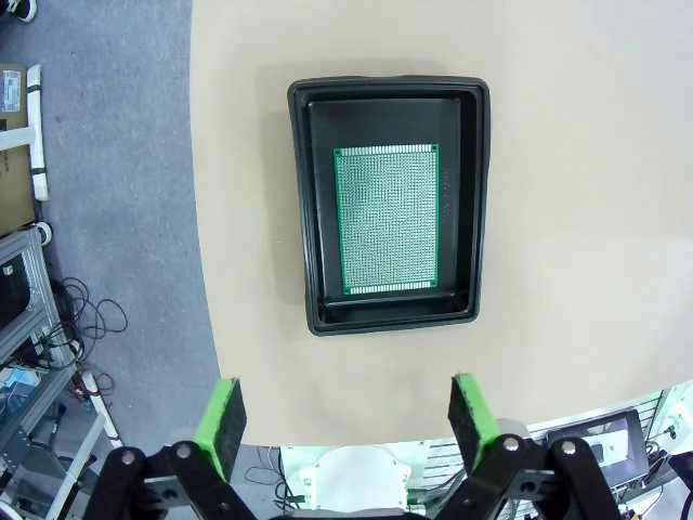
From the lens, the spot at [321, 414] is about 38 cm away.
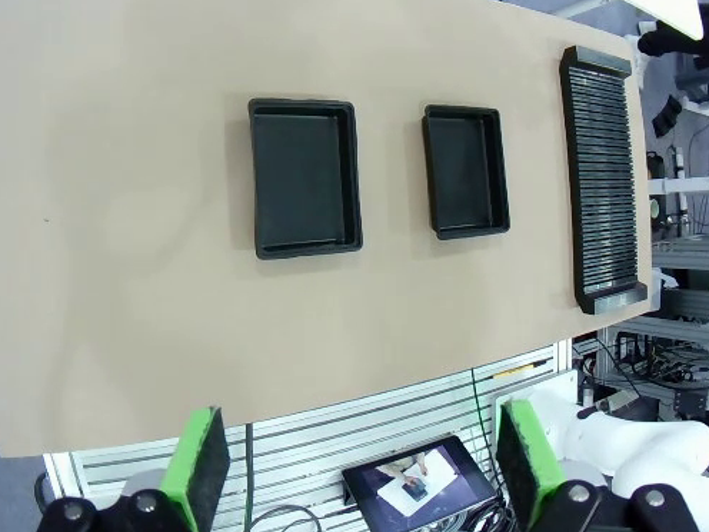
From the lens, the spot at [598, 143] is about 86 cm away.
